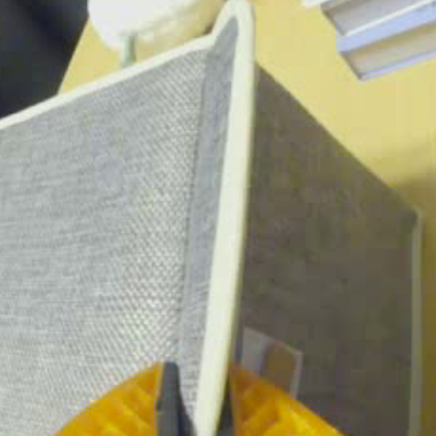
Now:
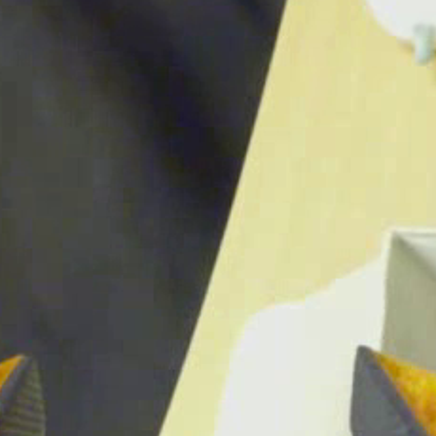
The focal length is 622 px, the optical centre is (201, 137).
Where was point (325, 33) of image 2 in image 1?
[99, 64]
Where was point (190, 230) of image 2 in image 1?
hidden
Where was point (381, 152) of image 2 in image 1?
hidden
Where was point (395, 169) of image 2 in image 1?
hidden
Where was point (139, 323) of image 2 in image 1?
out of view
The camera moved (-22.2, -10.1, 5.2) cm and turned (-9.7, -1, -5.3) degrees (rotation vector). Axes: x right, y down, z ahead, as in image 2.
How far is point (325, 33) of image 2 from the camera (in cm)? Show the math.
In image 1: (99, 64)
Lens distortion: too large to triangulate
Depth by eye ≈ 63.9 cm
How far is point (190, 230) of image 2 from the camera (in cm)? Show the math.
In image 1: hidden, so can't triangulate
Depth by eye ≈ 70.1 cm
